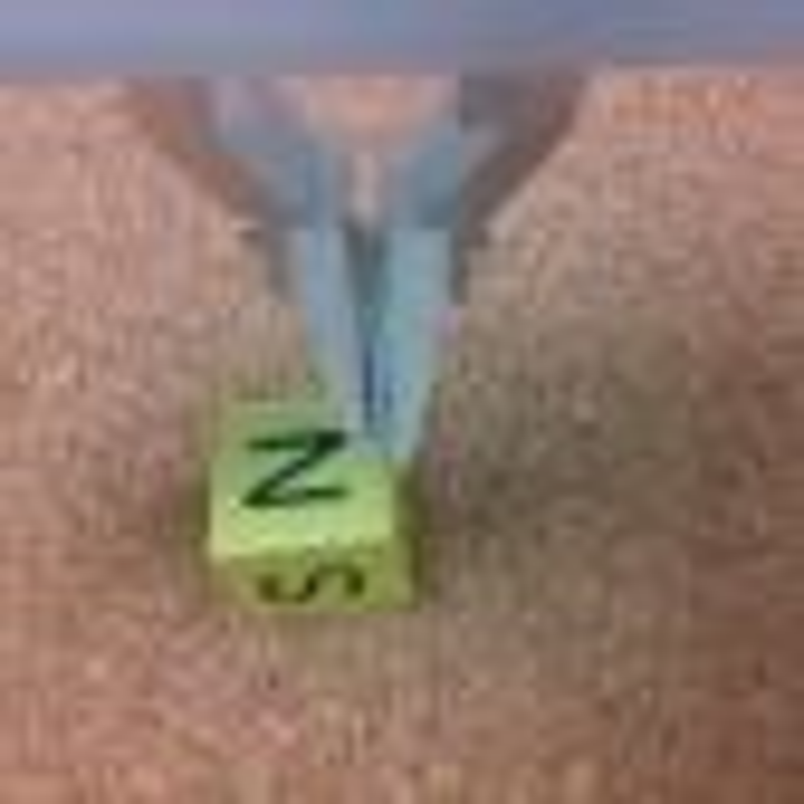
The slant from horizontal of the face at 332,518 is 2 degrees.
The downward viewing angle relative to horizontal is 56 degrees.
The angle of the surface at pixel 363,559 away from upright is 0 degrees.
